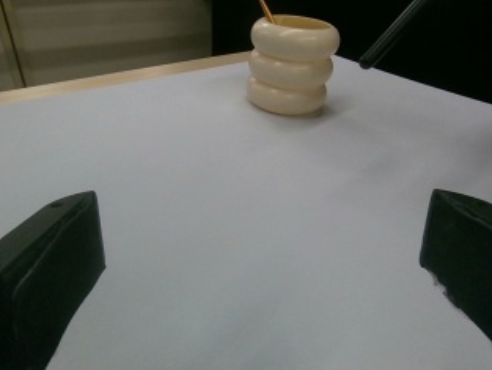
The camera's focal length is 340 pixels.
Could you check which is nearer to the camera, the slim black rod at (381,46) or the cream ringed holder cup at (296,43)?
slim black rod

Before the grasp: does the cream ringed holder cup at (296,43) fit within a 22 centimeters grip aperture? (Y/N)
Y

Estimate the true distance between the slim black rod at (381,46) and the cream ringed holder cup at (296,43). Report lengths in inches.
4.7

